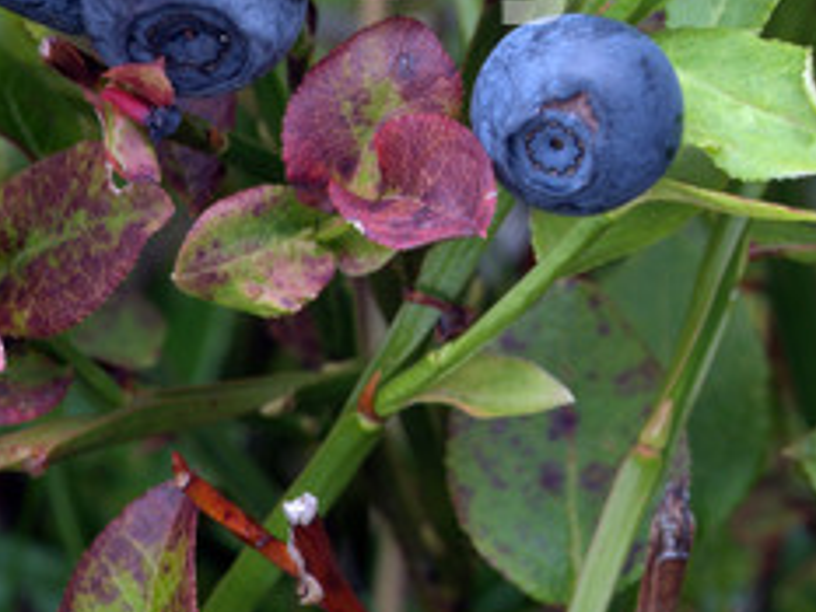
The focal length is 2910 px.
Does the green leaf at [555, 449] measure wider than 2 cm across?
nope

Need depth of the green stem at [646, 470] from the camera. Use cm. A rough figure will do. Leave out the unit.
12

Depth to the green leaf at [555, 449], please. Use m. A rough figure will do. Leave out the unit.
0.13

